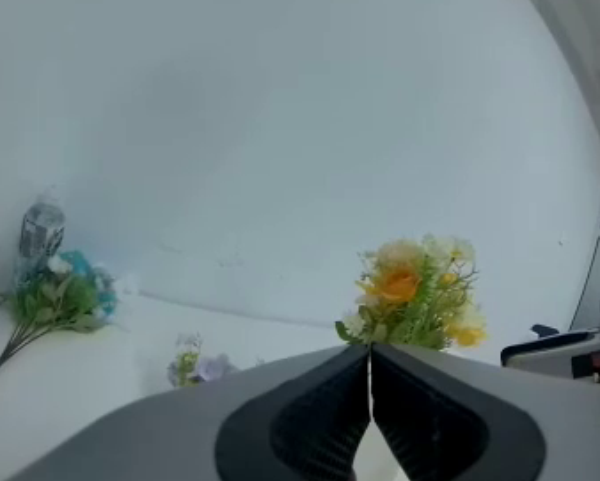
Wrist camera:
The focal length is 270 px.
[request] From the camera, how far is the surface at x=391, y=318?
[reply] 23.8 centimetres
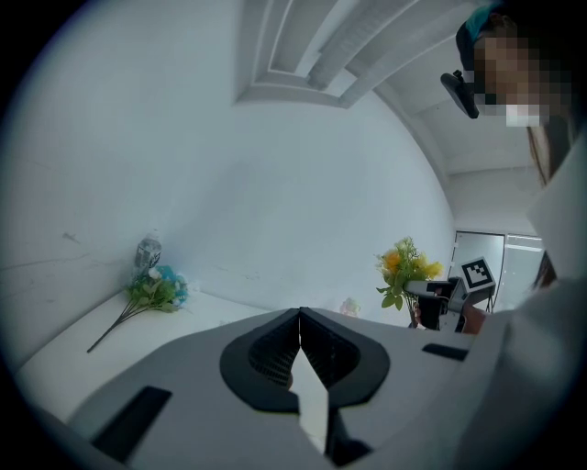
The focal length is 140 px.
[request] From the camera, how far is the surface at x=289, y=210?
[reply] 59.9 centimetres
